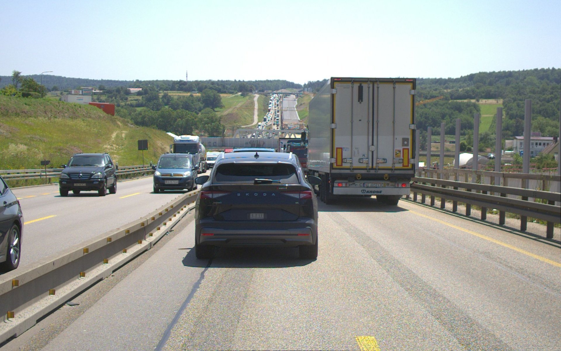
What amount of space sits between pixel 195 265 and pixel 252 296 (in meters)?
3.35

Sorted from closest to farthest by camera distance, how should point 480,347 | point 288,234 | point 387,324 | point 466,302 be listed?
1. point 480,347
2. point 387,324
3. point 466,302
4. point 288,234

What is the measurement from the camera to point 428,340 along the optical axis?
28.2 ft

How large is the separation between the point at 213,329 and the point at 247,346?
89cm

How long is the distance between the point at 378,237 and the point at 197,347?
460 inches

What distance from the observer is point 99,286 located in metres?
11.7

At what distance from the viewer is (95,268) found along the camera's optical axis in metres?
11.7

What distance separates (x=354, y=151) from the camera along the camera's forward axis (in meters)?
30.1

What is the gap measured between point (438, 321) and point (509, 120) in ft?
119

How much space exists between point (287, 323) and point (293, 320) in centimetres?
13

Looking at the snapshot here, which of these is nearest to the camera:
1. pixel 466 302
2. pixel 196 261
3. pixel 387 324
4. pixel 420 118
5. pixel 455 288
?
pixel 387 324

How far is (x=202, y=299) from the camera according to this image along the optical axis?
1075cm

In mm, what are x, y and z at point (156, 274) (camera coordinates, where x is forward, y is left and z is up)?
(13100, 1598, -1336)

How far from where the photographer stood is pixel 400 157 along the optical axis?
98.9ft

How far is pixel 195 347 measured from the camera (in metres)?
8.05

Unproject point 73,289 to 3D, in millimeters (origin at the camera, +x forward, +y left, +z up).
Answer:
(10570, 2166, -1228)

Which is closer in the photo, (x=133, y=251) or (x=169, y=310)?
(x=169, y=310)

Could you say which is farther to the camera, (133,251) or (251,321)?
(133,251)

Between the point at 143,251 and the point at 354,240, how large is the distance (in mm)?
4816

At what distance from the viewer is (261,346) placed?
26.9 feet

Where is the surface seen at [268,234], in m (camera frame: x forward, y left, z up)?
(13.63, 0.15, -0.85)

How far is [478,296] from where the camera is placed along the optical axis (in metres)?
11.4

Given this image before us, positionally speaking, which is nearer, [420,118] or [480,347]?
[480,347]
